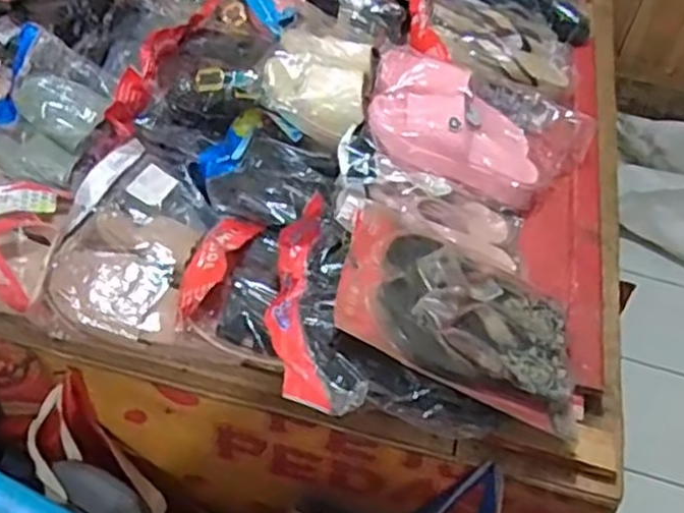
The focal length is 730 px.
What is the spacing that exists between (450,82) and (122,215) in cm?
48.6

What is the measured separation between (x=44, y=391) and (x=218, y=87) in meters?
0.453

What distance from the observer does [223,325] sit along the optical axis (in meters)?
0.758

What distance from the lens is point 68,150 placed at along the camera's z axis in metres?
0.945

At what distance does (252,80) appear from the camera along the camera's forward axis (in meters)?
0.970

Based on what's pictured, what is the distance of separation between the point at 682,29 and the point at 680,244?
797mm

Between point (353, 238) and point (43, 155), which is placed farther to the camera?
point (43, 155)

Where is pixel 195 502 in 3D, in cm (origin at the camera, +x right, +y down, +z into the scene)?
(-18.3, 30.8, 91.1)

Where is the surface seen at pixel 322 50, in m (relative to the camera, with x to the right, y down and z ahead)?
(-0.028, -0.287, 1.015)

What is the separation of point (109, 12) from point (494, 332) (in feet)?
2.444

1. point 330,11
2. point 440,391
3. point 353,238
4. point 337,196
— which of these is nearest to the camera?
point 440,391

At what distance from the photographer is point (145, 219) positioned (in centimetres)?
82.1

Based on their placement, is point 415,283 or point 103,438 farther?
point 103,438

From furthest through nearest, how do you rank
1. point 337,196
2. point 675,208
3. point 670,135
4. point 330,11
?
point 670,135, point 675,208, point 330,11, point 337,196

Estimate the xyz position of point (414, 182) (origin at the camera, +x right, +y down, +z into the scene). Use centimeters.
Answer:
(9.4, -9.5, 94.2)

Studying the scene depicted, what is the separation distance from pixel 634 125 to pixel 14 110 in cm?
174.4

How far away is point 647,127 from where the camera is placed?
213.0cm

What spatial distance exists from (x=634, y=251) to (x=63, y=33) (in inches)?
59.34

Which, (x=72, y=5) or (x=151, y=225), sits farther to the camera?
(x=72, y=5)

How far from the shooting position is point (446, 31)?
113.4 cm

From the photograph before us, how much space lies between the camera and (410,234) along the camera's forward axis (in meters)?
0.833

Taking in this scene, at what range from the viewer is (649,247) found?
6.343ft

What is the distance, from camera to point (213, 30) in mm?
1089
